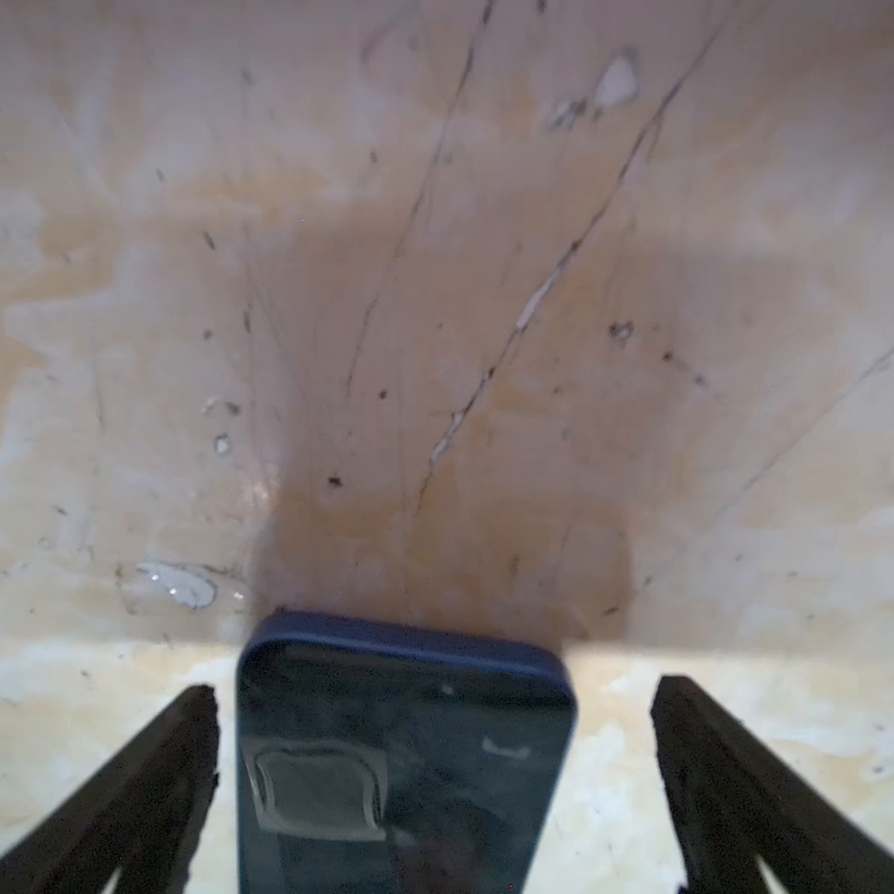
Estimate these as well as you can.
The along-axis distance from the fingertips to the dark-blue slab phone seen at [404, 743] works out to 0.8 centimeters.
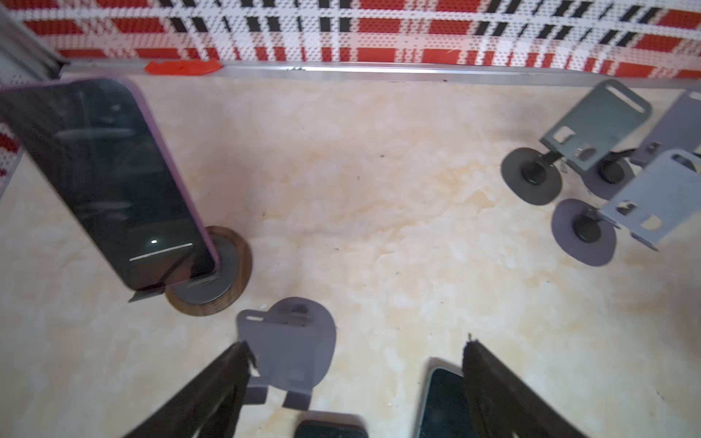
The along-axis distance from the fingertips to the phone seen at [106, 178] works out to 10.0 centimeters.
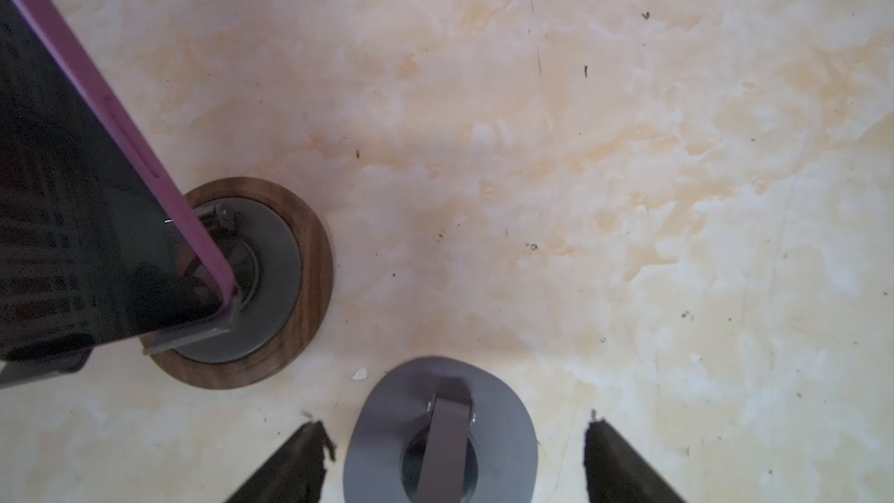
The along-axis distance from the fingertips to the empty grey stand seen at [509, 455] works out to 4.1 centimeters.
